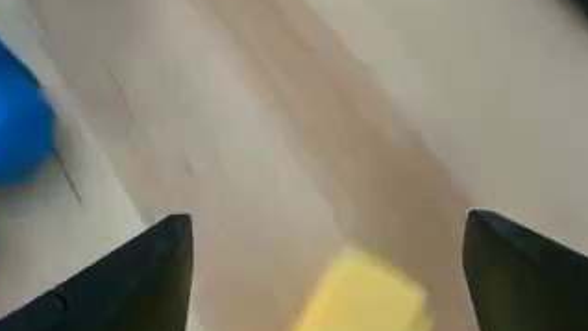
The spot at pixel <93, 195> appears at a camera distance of 0.158 m.
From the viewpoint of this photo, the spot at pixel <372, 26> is 0.174 m away.
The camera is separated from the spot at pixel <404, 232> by 0.160 m.
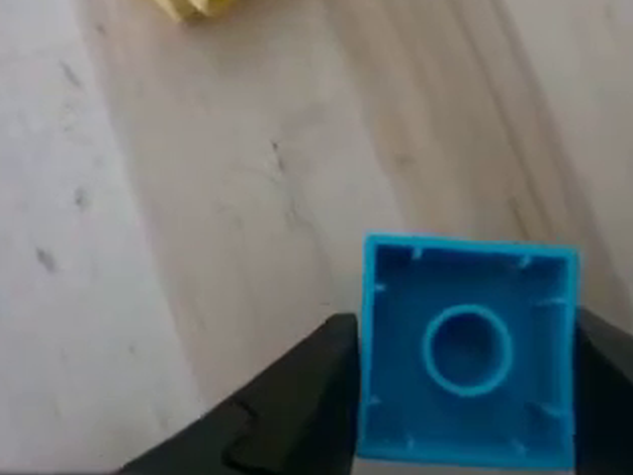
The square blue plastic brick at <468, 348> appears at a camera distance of 0.098 m.
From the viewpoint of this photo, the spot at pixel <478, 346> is 0.098 m away.
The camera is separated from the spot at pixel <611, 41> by 0.122 m.
